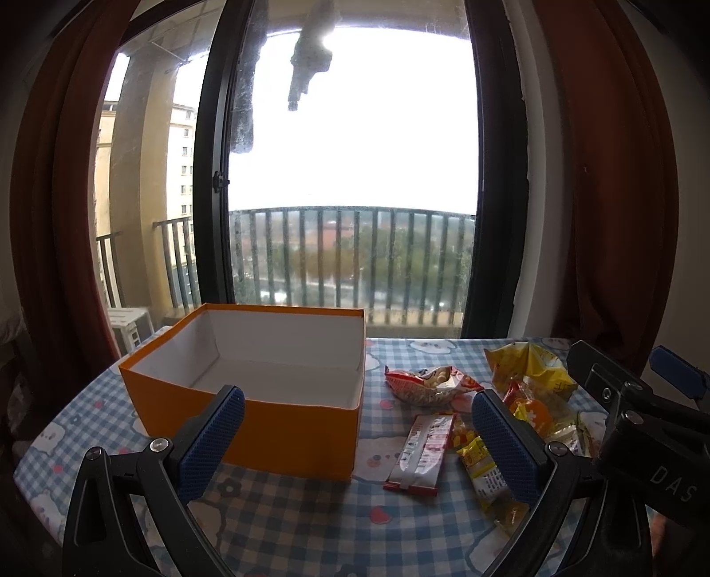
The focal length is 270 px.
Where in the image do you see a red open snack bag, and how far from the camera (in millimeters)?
(429,383), 360 millimeters

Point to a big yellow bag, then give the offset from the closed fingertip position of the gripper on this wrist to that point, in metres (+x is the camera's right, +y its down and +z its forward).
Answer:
[530, 366], offset (0.230, 0.041, 0.176)

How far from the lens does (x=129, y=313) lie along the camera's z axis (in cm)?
126.3

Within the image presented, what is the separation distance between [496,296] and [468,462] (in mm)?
544

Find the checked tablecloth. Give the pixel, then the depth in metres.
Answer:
(289, 523), 0.196 metres

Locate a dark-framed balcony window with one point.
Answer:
[346,178]

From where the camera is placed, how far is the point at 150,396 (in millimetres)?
225

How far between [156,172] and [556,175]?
2.46 meters

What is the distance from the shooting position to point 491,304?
69.5 centimetres

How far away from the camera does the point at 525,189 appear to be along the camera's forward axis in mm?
552

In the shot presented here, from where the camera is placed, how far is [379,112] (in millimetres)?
575

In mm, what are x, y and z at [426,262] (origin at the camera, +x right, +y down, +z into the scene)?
(187, -128, 730)

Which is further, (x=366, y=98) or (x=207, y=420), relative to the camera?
(x=366, y=98)

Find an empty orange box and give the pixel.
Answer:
(248, 391)

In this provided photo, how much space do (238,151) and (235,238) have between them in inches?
9.88

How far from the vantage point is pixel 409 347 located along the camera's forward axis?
21.17 inches

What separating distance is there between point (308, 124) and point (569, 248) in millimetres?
743

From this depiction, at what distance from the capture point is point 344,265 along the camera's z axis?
28.98 inches

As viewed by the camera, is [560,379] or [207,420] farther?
[560,379]

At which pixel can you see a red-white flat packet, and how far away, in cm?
(419, 448), 28.1 cm

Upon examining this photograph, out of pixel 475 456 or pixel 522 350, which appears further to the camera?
pixel 522 350

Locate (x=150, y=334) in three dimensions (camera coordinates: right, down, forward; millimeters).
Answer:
(-1286, 155, 1320)

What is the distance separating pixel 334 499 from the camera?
0.23 metres
